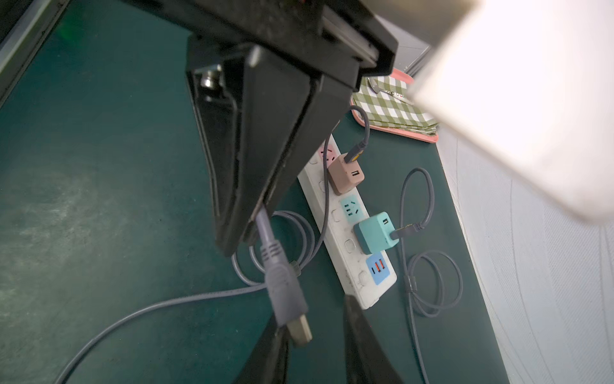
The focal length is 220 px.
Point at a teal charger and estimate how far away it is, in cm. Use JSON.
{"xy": [374, 229], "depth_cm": 27.6}
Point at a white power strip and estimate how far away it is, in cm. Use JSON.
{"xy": [367, 276], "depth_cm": 29.3}
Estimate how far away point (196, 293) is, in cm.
21.2
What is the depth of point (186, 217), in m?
0.23
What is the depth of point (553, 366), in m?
0.39
